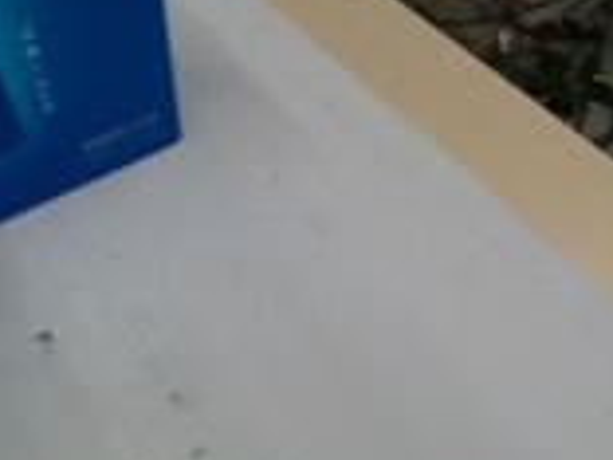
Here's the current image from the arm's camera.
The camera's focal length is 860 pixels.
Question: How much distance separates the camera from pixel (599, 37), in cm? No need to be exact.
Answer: 157 centimeters

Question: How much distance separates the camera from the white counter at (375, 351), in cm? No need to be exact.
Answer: 41 centimeters

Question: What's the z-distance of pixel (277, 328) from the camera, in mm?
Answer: 423 millimeters

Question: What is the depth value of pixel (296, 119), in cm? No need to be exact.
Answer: 53 centimeters

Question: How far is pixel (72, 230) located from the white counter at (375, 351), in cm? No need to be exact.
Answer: 18 centimeters

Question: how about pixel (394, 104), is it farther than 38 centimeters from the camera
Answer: Yes

